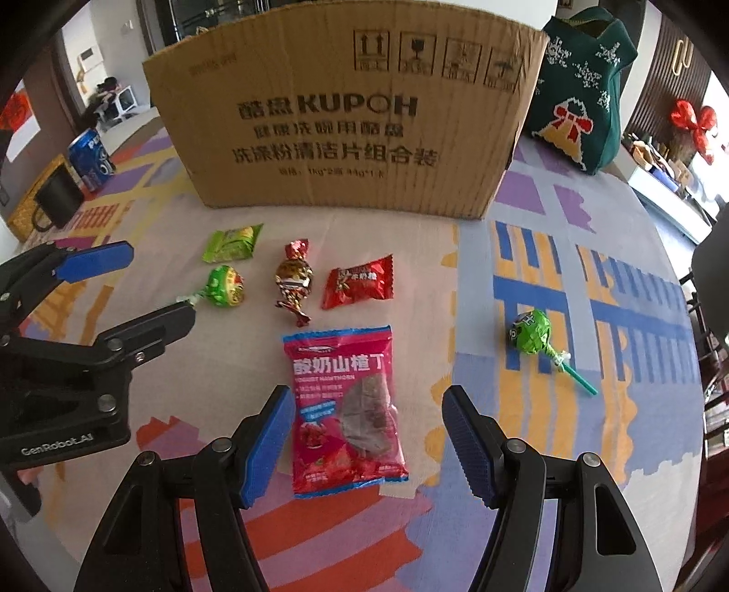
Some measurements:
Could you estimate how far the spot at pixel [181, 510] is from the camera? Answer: I'd say 10.5 cm.
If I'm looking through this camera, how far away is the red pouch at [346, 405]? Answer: About 12.3 cm from the camera.
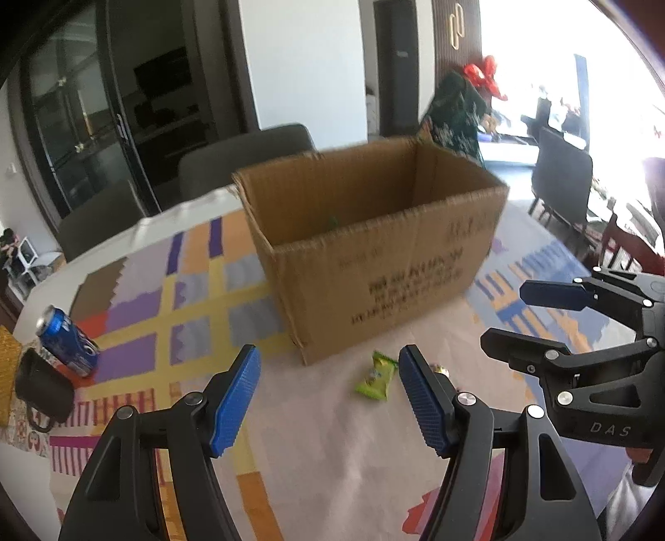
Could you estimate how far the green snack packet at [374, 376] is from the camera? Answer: I'd say 22.1 cm.
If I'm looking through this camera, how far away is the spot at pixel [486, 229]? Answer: About 21.0 cm from the camera.
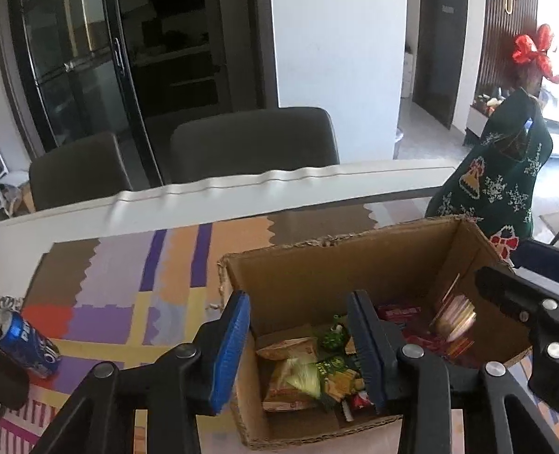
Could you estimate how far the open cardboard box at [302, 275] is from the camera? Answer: I'd say 24.9 cm.
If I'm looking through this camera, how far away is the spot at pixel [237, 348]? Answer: About 9.7 cm from the camera.
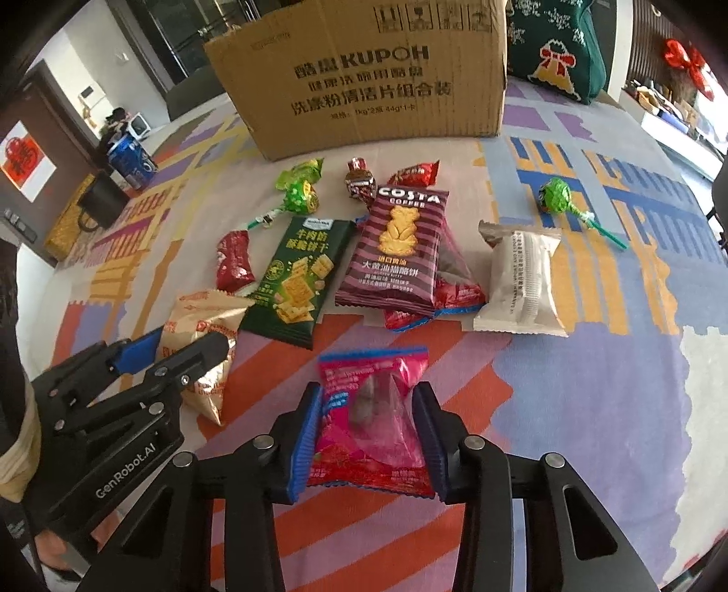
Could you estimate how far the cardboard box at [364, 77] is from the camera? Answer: I'd say 15.8 cm.
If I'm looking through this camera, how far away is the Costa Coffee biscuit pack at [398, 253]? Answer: About 13.5 cm from the camera.
